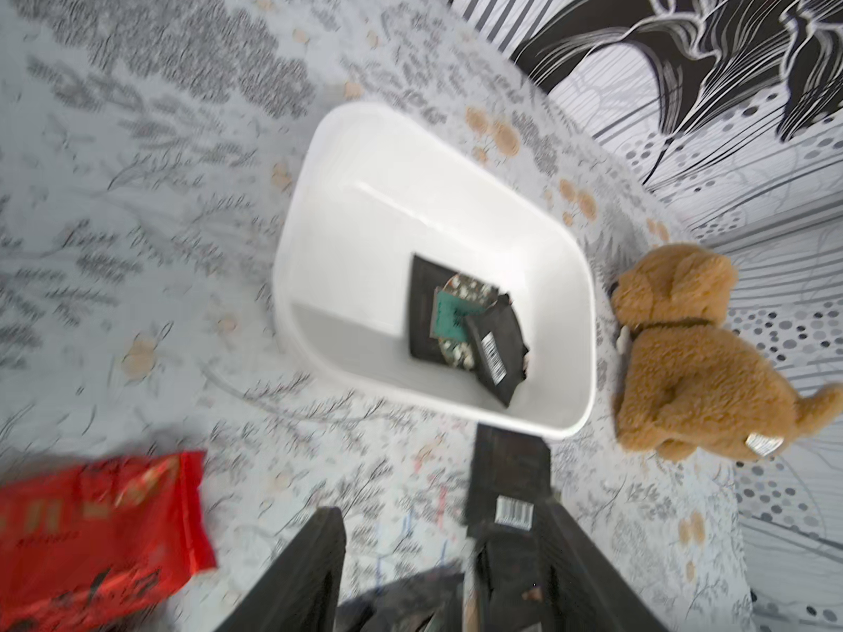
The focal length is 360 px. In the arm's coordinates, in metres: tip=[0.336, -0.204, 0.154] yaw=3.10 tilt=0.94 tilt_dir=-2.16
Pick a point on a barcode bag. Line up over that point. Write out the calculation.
Barcode bag: at (510, 493)
Where the gripper would land: (291, 474)
Gap right in the picture ≈ 0.165 m
Gap up in the picture ≈ -0.022 m
Picture right, in the arm's axes = (cos(yaw), sin(yaw)) = (cos(3.10), sin(3.10)) = (-0.999, 0.042)
Picture up, in the arm's axes = (-sin(yaw), cos(yaw)) = (-0.042, -0.999)
Move = gap right × picture right + gap up × picture up = 0.165 × (-0.999, 0.042) + (-0.022) × (-0.042, -0.999) = (-0.164, 0.029) m
New position = tip + move = (0.336, -0.204) + (-0.164, 0.029) = (0.172, -0.175) m
Length of the move = √((-0.164)² + 0.029²) = 0.167 m
Lined up already (within 0.02 m)? 0.167 ≥ 0.02, so no
